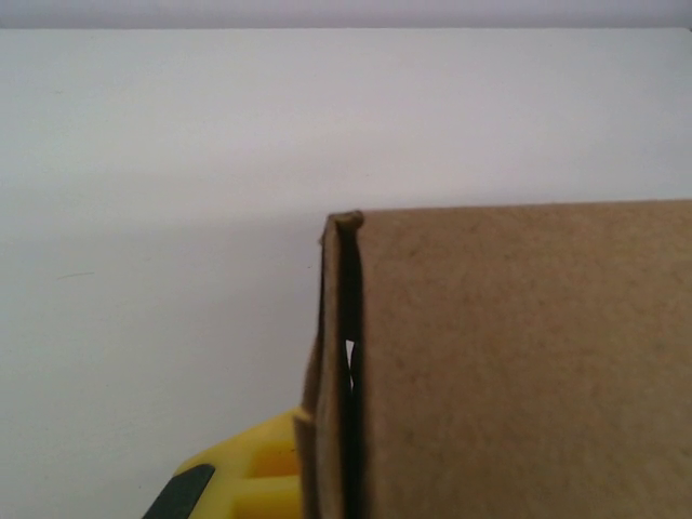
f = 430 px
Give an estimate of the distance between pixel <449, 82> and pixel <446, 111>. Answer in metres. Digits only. 0.05
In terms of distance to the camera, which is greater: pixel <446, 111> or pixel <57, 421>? pixel <446, 111>
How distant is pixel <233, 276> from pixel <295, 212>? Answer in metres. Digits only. 0.07
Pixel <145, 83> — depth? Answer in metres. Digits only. 0.34
